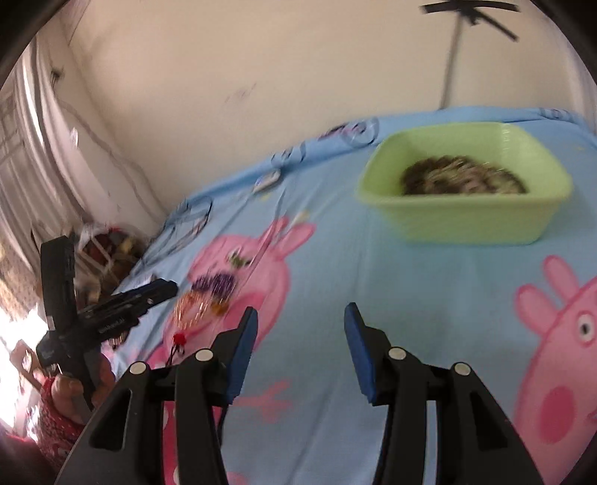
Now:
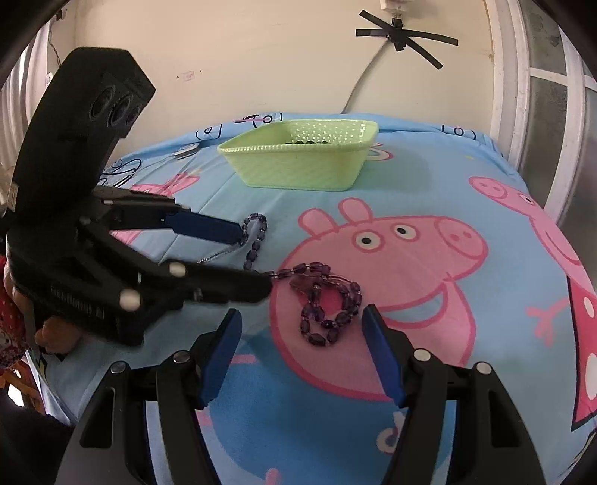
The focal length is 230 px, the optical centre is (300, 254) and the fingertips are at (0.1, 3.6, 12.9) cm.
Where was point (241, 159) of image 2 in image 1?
[410, 214]
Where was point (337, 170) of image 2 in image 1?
[534, 222]
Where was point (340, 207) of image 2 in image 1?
[548, 276]
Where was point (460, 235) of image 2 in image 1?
out of view
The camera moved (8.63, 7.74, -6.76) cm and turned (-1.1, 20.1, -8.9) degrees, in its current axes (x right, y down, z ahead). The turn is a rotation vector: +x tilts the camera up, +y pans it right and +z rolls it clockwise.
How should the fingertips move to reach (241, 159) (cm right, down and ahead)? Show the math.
In image 1: (410, 214)
Lens distortion: too large to triangulate
Depth by eye: about 21.9 cm
Right of the camera: about -6.0 cm
Down from the camera: about -9.9 cm
Offset = (right, down, depth) - fingertips = (-6.0, -9.9, 21.9) - (0.1, 3.6, 12.9) = (-6.1, -13.5, 9.0) cm
If I closed now, would that point be between the fingertips? no
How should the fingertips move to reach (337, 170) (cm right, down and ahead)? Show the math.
In image 1: (534, 222)
Lens distortion: too large to triangulate
Depth by eye: about 20.0 cm
Right of the camera: about 3.5 cm
Down from the camera: about -7.8 cm
Offset = (right, down, depth) - fingertips = (3.5, -7.8, 20.0) - (0.1, 3.6, 12.9) = (3.4, -11.4, 7.1) cm
If I closed now, would that point be between the fingertips? no
